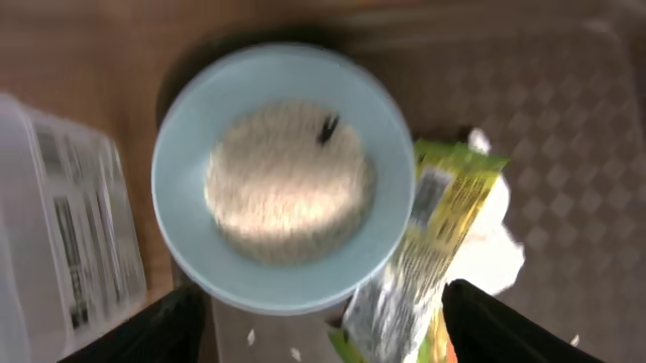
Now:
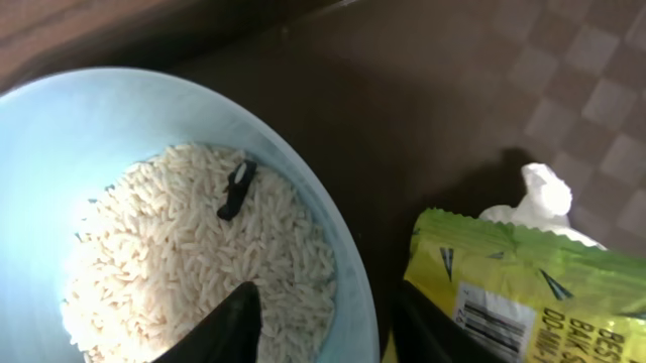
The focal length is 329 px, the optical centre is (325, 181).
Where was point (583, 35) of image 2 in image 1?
[512, 87]
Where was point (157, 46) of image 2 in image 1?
[283, 40]
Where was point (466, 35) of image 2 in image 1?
[457, 74]
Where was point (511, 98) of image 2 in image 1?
[474, 110]
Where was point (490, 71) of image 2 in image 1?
[466, 94]
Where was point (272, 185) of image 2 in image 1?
[347, 130]
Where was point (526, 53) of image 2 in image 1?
[484, 89]
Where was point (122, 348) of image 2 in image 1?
[242, 208]
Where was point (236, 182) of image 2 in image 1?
[328, 128]
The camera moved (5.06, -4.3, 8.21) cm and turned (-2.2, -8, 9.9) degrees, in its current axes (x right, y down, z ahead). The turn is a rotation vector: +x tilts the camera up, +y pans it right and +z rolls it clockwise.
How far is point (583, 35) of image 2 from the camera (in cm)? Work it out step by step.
Match in image 1: (512, 87)
Lens distortion: small
Without the rotation = (512, 87) rotated by (2.2, 8, -9.9) degrees = (559, 25)
Parallax in x = 559 - 583 = -24 px
Pixels from centre = 559 - 325 = 234 px
Depth = (focal length * move right - pixels from centre * move ahead) / parallax = (329 * 5.06 - 234 * 8.21) / (-24) = (1664.74 - 1921.14) / (-24) = -256.4 / (-24) = 10.7 cm
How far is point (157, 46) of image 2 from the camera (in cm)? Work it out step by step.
Match in image 1: (283, 40)
Lens distortion: small
Without the rotation = (283, 40) rotated by (2.2, 8, -9.9) degrees = (304, 32)
Parallax in x = 304 - 157 = 147 px
Pixels from centre = 304 - 325 = -21 px
Depth = (focal length * move right - pixels from centre * move ahead) / parallax = (329 * 5.06 - (-21) * 8.21) / 147 = (1664.74 - (-172.41)) / 147 = 1837.15 / 147 = 12.5 cm
